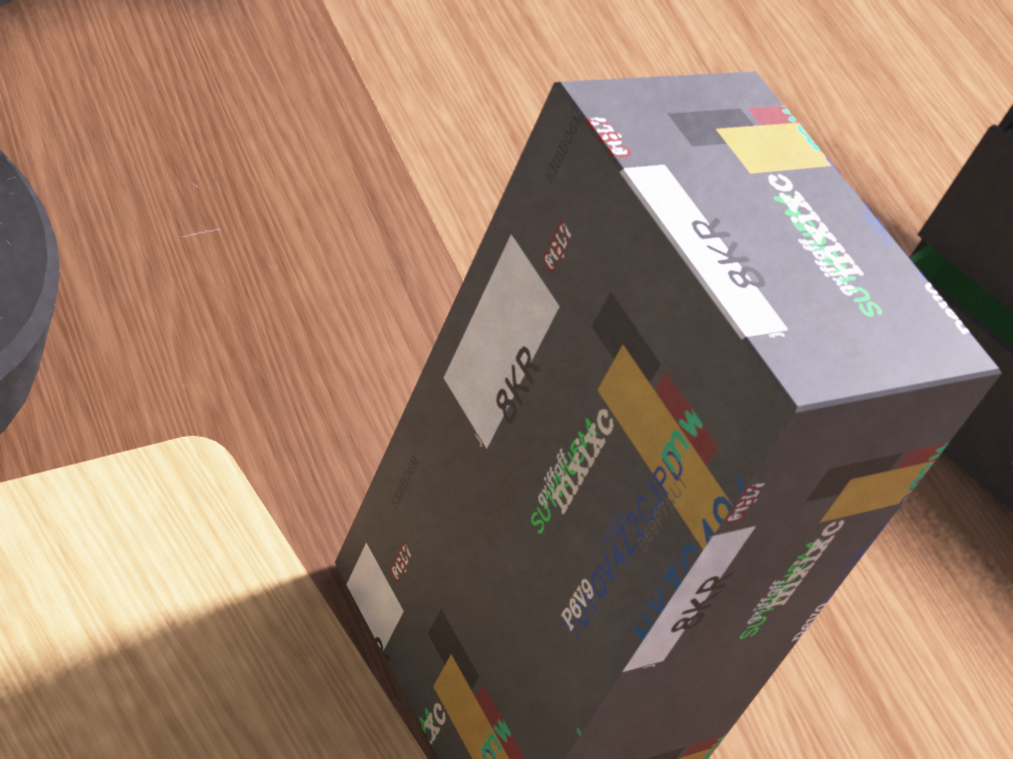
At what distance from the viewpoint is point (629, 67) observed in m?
2.356

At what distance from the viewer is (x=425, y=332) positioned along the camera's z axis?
58.3 cm

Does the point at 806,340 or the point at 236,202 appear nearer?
the point at 806,340

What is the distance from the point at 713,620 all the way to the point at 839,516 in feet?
0.118

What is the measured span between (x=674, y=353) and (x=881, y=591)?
153.2 cm

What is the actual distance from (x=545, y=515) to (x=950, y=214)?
1616mm

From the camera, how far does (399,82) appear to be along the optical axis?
2163 millimetres

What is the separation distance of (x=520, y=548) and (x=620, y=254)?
3.20 inches

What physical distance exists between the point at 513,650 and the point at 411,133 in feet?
5.589

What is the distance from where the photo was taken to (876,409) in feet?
1.191

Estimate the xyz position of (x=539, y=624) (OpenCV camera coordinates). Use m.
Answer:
(0.008, 0.056, 0.427)

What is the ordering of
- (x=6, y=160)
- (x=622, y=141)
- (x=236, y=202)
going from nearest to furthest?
1. (x=622, y=141)
2. (x=6, y=160)
3. (x=236, y=202)

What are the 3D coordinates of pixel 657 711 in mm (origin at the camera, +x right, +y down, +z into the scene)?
(35, 76, 431)

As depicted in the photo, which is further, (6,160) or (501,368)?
(6,160)

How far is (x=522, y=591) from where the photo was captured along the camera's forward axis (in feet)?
1.413

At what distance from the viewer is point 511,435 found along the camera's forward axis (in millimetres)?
426

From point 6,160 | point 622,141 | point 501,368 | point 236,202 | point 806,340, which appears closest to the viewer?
point 806,340

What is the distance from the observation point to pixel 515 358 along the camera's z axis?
0.420m

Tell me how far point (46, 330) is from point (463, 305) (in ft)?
0.416

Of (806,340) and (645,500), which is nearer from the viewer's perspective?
(806,340)

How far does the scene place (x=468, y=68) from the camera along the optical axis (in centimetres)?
223.1

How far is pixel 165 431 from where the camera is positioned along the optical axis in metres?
0.518

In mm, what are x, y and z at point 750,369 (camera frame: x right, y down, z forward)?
(46, -2, 356)
